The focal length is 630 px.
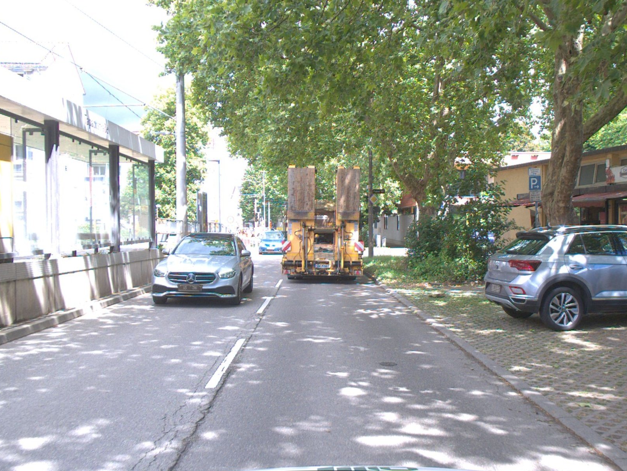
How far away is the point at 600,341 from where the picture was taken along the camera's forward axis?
29.2 feet

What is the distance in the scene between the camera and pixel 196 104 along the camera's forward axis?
86.2 ft

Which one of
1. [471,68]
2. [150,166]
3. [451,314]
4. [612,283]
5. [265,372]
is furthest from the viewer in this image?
[150,166]

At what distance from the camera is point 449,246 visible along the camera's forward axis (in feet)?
64.3

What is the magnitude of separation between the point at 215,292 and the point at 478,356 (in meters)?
6.99

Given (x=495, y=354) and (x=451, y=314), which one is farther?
(x=451, y=314)

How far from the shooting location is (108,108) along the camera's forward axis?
23.4 metres

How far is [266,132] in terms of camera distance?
70.1 feet

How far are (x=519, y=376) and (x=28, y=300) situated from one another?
7.51m

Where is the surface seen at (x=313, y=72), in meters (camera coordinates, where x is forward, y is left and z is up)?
(10.13, 0.00, 2.48)

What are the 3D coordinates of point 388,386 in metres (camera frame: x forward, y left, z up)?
(6.63, -0.79, -1.51)

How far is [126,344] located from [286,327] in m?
2.78

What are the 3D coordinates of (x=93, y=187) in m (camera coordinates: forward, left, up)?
(13.75, 4.71, 0.99)

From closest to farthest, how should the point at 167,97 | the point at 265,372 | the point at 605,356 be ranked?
the point at 265,372, the point at 605,356, the point at 167,97

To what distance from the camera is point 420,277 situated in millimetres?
19433

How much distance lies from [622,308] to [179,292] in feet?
28.4

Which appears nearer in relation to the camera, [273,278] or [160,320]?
[160,320]

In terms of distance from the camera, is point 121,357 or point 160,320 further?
point 160,320

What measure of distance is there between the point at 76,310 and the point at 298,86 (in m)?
5.67

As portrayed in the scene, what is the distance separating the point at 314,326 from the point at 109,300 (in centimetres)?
503

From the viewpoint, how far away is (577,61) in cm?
574

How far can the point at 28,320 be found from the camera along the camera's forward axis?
10.1 m

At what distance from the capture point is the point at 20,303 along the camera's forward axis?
9.86m
